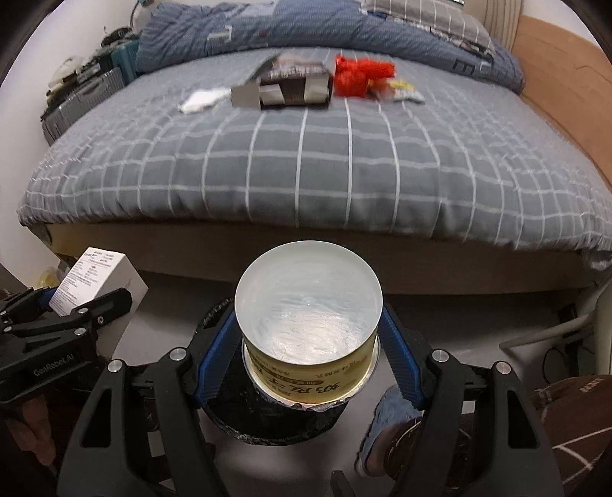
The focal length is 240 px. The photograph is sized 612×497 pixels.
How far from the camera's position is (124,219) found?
26.0 centimetres

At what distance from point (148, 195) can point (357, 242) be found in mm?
264

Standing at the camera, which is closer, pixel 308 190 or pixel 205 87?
pixel 308 190

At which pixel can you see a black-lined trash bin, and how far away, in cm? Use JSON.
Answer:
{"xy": [268, 421], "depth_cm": 33.0}

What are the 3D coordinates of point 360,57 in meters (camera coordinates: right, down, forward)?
(0.178, -0.701, 0.636)

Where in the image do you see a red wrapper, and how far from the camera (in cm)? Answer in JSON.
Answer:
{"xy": [358, 74], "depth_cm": 26.5}

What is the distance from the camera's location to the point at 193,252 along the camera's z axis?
348 millimetres

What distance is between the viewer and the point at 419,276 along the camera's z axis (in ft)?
1.17

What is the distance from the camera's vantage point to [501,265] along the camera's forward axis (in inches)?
12.25

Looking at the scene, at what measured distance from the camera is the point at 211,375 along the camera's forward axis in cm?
6.8

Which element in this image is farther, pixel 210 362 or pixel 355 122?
pixel 355 122

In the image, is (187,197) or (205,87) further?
(205,87)

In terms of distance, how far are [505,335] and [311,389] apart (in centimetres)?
85.4

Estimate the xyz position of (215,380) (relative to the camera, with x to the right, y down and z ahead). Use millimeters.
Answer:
(-34, 48, 71)

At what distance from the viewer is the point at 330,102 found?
0.26 m

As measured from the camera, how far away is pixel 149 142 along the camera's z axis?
0.782 ft

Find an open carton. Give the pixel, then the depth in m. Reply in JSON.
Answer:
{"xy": [295, 90], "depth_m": 0.236}

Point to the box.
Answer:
[100, 279]

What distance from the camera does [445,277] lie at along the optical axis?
13.79 inches

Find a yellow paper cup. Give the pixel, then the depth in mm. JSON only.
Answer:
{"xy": [309, 306], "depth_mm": 94}

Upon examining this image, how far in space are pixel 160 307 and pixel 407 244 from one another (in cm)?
75.2

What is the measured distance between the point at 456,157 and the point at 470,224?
0.08m
